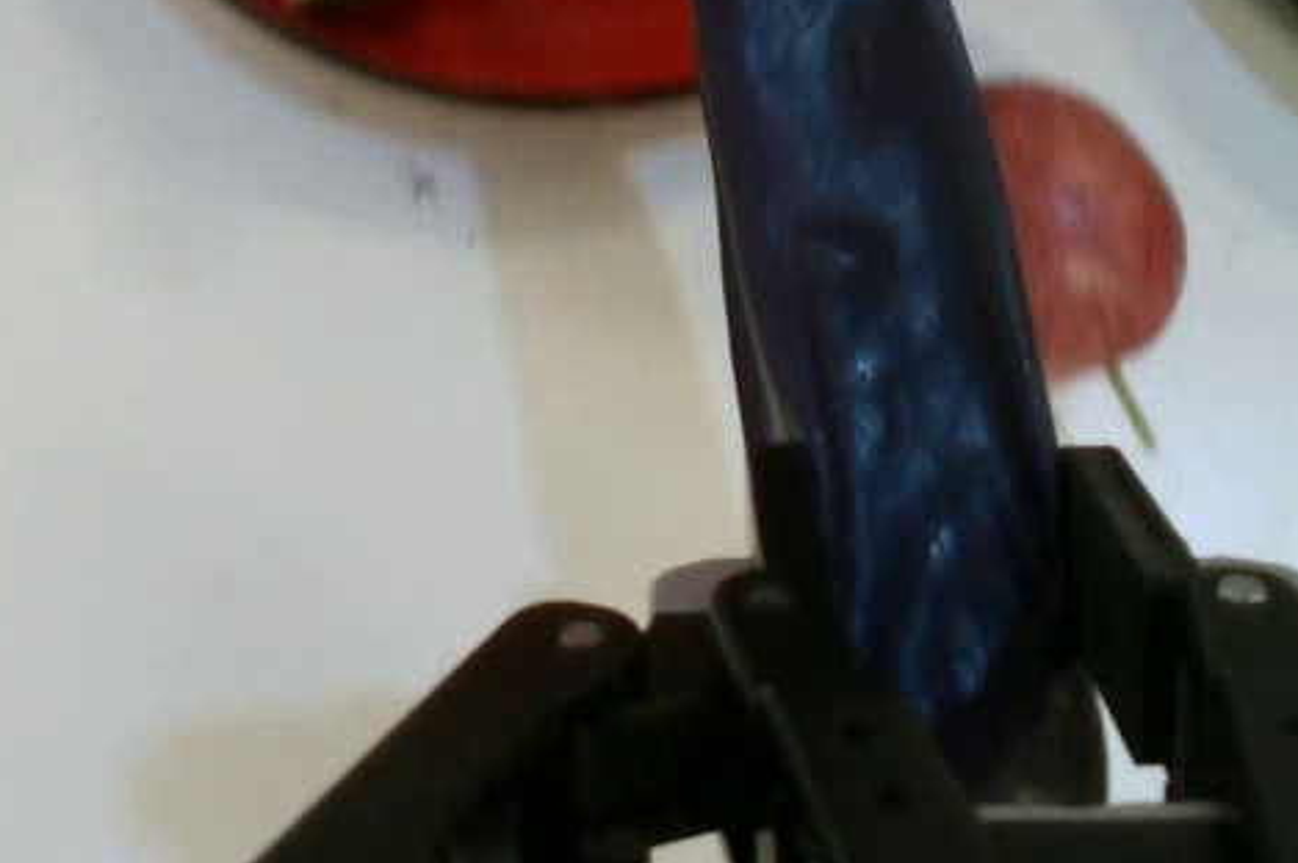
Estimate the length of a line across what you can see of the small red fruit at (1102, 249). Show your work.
Real span ≈ 5.5 cm
Opposite edges: (1066, 89), (1127, 356)
Apparent span = √((1127 − 1066)² + (356 − 89)²) = 274 px
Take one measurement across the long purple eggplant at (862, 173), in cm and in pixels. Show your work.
Real span ≈ 3.0 cm
Opposite edges: (716, 198), (992, 151)
Apparent span = √((992 − 716)² + (198 − 151)²) = 280 px
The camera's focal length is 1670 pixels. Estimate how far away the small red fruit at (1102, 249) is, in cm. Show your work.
Depth = focal length × real span / apparent span = 1670 × 5.5 / 274 = 33.5 cm
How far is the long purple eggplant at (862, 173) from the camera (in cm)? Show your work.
Depth = focal length × real span / apparent span = 1670 × 3.0 / 280 = 17.9 cm
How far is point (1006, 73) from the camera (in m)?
0.39
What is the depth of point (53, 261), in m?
0.39
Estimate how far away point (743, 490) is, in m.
0.37
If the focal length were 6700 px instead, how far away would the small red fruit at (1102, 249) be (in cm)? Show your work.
Depth = focal length × real span / apparent span = 6700 × 5.5 / 274 = 134.5 cm
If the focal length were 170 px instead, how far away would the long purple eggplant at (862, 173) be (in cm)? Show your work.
Depth = focal length × real span / apparent span = 170 × 3.0 / 280 = 1.8 cm
